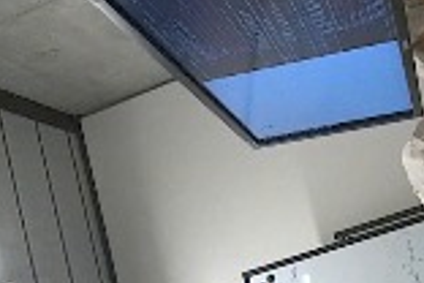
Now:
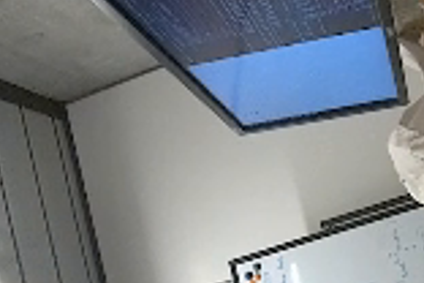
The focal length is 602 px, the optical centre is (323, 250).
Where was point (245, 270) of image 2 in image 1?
[259, 282]
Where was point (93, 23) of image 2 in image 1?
[107, 38]
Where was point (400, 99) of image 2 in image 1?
[415, 111]
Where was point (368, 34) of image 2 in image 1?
[384, 47]
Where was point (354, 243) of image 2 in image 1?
[368, 254]
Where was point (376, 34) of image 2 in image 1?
[392, 47]
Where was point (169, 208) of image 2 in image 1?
[183, 220]
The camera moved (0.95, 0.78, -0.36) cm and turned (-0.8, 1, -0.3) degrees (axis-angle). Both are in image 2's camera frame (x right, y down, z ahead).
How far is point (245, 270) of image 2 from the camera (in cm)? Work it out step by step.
In image 1: (259, 282)
Lens distortion: small
Corrected for the turn = (259, 282) rotated by (0.8, -1, 0.3) degrees = (248, 273)
Shift in x = 248 − 245 = 3 px, too small to triangulate
Depth by eye ≈ 214.2 cm
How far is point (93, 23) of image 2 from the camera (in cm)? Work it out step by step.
In image 1: (107, 38)
Lens distortion: small, but non-square pixels can throw off triangulation
Depth by eye ≈ 201.4 cm
